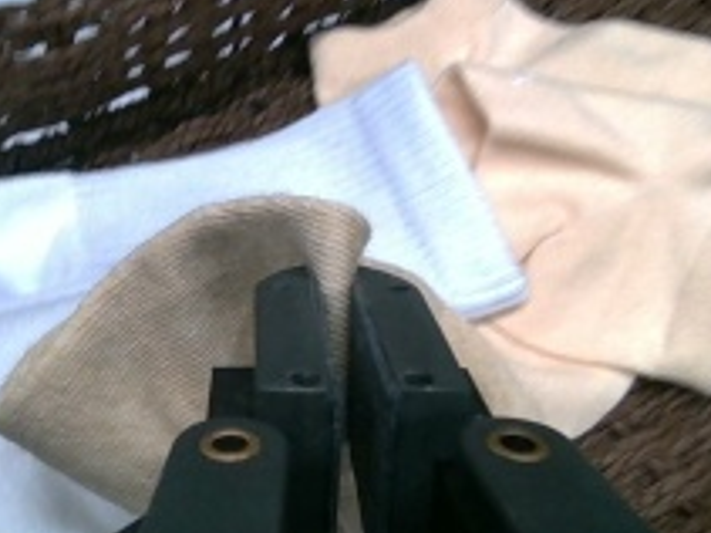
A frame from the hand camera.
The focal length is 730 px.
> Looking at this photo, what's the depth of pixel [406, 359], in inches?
3.4 inches, roughly.
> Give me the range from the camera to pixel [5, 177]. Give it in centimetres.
The camera is 19.0 centimetres from pixel [5, 177].
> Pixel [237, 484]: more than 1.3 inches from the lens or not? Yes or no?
yes
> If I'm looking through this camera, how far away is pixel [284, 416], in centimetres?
The camera is 7.9 centimetres from pixel [284, 416].
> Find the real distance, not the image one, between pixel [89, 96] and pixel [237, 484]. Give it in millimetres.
approx 157 millimetres
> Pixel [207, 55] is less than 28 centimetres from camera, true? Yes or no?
yes
